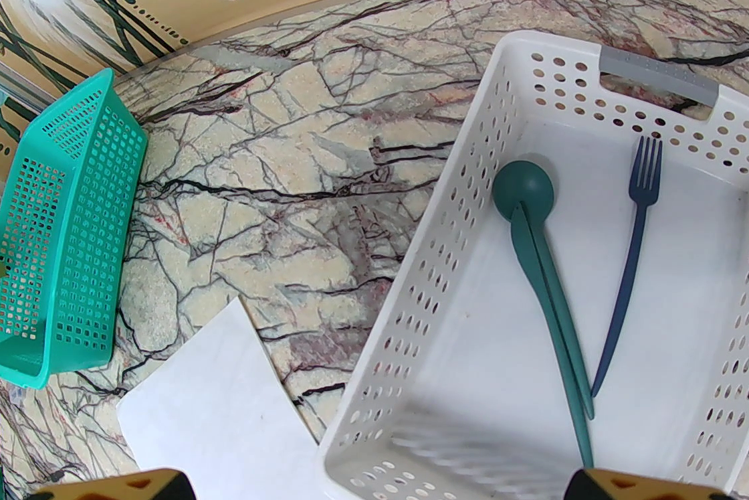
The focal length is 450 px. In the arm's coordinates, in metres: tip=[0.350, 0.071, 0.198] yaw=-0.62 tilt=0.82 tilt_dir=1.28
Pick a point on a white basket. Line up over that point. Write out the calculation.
White basket: pixel (454, 423)
Going straight down, the gripper lands at: (492, 406)
Gap right in the picture ≈ -0.026 m
Gap up in the picture ≈ -0.010 m
Picture right, in the arm's axes = (cos(yaw), sin(yaw)) = (cos(-0.62), sin(-0.62)) = (0.814, -0.581)
Picture up, in the arm's axes = (-sin(yaw), cos(yaw)) = (0.581, 0.814)
Move = gap right · picture right + gap up · picture up = -0.026 · (0.814, -0.581) + (-0.010) · (0.581, 0.814) = (-0.027, 0.007) m
Target = tip + move = (0.350, 0.071) + (-0.027, 0.007) = (0.323, 0.078) m
Distance to move = √((-0.027)² + 0.007²) = 0.028 m
Lined up already (within 0.02 m)? 0.028 ≥ 0.02, so no
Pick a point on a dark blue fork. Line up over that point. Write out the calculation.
Dark blue fork: pixel (644, 187)
Going straight down, the gripper lands at: (492, 406)
Gap right in the picture ≈ 0.119 m
Gap up in the picture ≈ 0.135 m
Picture right, in the arm's axes = (cos(yaw), sin(yaw)) = (cos(-0.62), sin(-0.62)) = (0.814, -0.581)
Picture up, in the arm's axes = (-sin(yaw), cos(yaw)) = (0.581, 0.814)
Move = gap right · picture right + gap up · picture up = 0.119 · (0.814, -0.581) + 0.135 · (0.581, 0.814) = (0.175, 0.041) m
Target = tip + move = (0.350, 0.071) + (0.175, 0.041) = (0.525, 0.112) m
Distance to move = √(0.175² + 0.041²) = 0.180 m
Lined up already (within 0.02 m)? 0.180 ≥ 0.02, so no
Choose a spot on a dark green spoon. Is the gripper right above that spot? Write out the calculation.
Dark green spoon: pixel (519, 183)
Going straight down, the gripper lands at: (492, 406)
Gap right in the picture ≈ 0.028 m
Gap up in the picture ≈ 0.143 m
Picture right, in the arm's axes = (cos(yaw), sin(yaw)) = (cos(-0.62), sin(-0.62)) = (0.814, -0.581)
Picture up, in the arm's axes = (-sin(yaw), cos(yaw)) = (0.581, 0.814)
Move = gap right · picture right + gap up · picture up = 0.028 · (0.814, -0.581) + 0.143 · (0.581, 0.814) = (0.106, 0.100) m
Target = tip + move = (0.350, 0.071) + (0.106, 0.100) = (0.456, 0.171) m
Distance to move = √(0.106² + 0.100²) = 0.146 m
Lined up (within 0.02 m)? 0.146 ≥ 0.02, so no
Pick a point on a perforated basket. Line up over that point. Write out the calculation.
Perforated basket: pixel (85, 237)
Going straight down, the gripper lands at: (492, 406)
Gap right in the picture ≈ -0.371 m
Gap up in the picture ≈ 0.141 m
Picture right, in the arm's axes = (cos(yaw), sin(yaw)) = (cos(-0.62), sin(-0.62)) = (0.814, -0.581)
Picture up, in the arm's axes = (-sin(yaw), cos(yaw)) = (0.581, 0.814)
Move = gap right · picture right + gap up · picture up = -0.371 · (0.814, -0.581) + 0.141 · (0.581, 0.814) = (-0.220, 0.330) m
Target = tip + move = (0.350, 0.071) + (-0.220, 0.330) = (0.130, 0.401) m
Distance to move = √((-0.220)² + 0.330²) = 0.397 m
Lined up already (within 0.02 m)? 0.397 ≥ 0.02, so no
